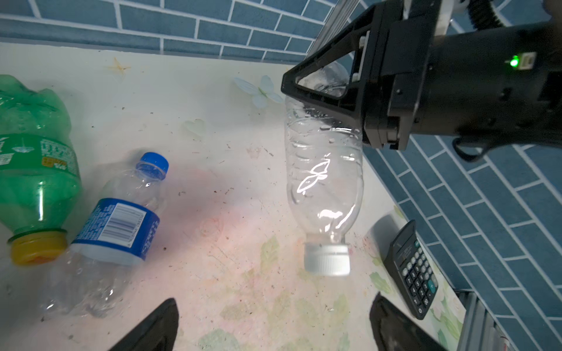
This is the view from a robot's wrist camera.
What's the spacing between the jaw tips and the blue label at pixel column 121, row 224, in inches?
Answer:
6.3
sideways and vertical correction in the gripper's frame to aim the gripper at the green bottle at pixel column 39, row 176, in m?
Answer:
left: 0.191 and up: 0.026
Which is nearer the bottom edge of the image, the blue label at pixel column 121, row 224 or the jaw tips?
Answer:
the jaw tips
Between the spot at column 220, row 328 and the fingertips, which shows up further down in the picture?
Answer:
the spot at column 220, row 328
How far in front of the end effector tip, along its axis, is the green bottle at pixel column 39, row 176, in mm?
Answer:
92
